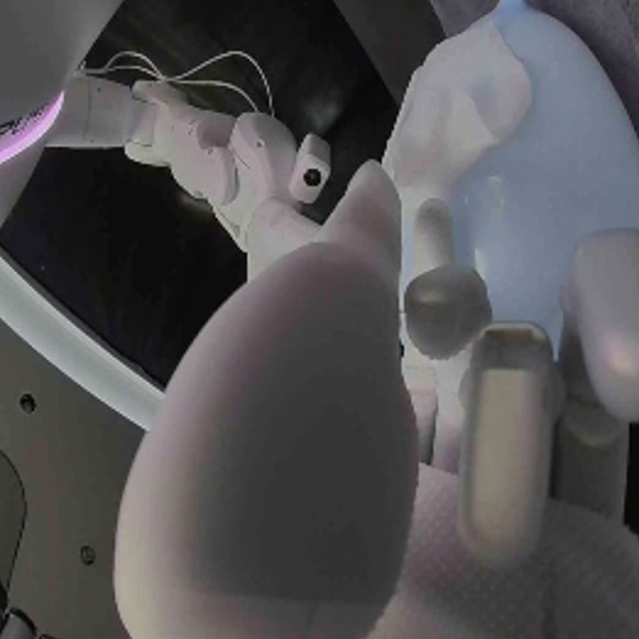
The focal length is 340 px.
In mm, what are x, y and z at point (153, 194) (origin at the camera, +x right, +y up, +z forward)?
(-589, 341, 1065)

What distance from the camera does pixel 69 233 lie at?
109.5 cm

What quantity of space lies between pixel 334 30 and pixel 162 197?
72.1 cm

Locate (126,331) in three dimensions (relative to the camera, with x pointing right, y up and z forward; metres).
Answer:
(-0.852, -0.046, 1.342)

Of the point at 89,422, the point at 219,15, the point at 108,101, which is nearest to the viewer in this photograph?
the point at 108,101

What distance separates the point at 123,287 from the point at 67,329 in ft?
1.12

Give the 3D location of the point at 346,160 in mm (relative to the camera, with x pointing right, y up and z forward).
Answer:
(88, 449, 1115)

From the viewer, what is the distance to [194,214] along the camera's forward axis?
43.91 inches

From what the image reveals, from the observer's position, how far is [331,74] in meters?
0.97

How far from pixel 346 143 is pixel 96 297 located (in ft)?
3.68

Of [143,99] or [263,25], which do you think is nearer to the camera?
[143,99]

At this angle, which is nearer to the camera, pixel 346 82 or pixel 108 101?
pixel 108 101

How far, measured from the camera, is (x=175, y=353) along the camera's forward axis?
141.2cm

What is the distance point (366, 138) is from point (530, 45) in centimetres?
105.5

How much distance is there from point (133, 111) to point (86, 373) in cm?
118.2

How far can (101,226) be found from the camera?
109.6cm

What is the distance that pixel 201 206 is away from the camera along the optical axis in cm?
110.6

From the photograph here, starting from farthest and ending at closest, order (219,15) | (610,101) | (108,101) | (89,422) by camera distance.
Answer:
(89,422)
(219,15)
(108,101)
(610,101)

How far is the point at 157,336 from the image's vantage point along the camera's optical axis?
4.479 ft

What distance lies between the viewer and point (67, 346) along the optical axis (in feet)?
3.98

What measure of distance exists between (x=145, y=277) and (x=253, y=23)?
2.734 feet

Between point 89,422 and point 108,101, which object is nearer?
point 108,101

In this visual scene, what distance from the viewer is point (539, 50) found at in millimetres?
106
